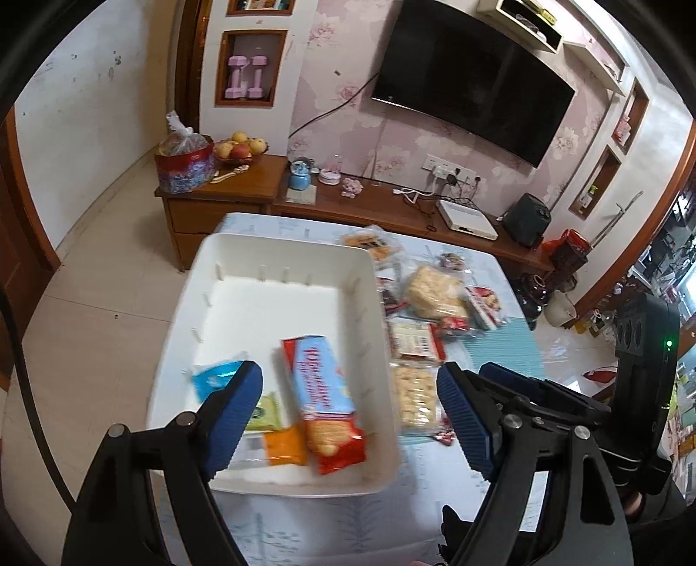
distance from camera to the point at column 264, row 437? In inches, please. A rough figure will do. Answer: Roughly 10 inches.
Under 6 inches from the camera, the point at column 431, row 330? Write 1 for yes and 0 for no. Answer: 0
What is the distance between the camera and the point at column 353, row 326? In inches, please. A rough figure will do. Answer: Roughly 16 inches.
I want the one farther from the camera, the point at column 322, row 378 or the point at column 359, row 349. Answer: The point at column 359, row 349.
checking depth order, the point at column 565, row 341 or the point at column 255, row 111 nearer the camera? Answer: The point at column 255, row 111.
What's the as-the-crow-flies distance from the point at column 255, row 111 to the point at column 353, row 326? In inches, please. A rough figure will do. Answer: Roughly 44 inches.
